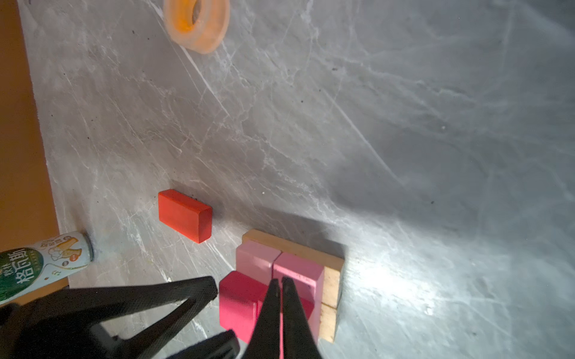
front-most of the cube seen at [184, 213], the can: the cube
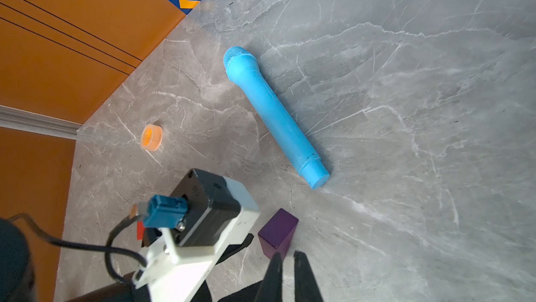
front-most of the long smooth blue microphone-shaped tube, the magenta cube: the magenta cube
